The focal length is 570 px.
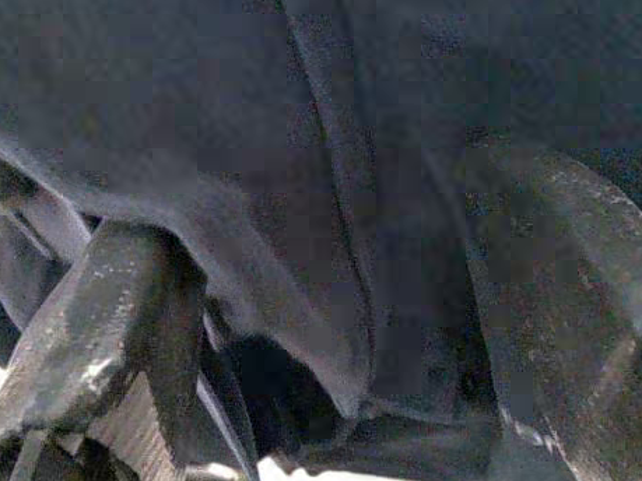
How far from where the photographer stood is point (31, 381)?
56mm

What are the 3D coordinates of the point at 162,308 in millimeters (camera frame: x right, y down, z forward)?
(-18, 8, 65)

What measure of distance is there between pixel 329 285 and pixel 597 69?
2.35 inches

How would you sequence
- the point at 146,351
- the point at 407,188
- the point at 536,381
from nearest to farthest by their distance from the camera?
1. the point at 146,351
2. the point at 536,381
3. the point at 407,188

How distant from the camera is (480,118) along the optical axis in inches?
3.71

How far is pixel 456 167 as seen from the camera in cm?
10.1

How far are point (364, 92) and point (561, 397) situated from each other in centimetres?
5.2

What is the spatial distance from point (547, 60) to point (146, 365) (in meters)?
0.072

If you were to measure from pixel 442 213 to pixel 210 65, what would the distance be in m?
0.055

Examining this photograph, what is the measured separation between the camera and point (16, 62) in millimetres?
66

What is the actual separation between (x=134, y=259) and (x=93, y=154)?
1.6 cm

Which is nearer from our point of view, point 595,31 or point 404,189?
point 595,31

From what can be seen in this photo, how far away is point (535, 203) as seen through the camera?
7.7cm

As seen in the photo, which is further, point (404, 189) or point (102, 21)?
point (404, 189)

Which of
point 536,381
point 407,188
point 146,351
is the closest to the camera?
point 146,351

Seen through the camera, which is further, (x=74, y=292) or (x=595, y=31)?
(x=595, y=31)

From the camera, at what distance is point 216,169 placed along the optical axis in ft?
0.266

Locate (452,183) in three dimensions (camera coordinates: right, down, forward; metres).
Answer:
(0.024, -0.010, 0.104)

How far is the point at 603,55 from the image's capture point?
8.5cm

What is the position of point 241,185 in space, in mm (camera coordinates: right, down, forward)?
(-12, -8, 85)

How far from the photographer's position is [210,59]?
7.3 cm

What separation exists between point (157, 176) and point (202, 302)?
0.024 m

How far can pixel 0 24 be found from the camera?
0.208ft
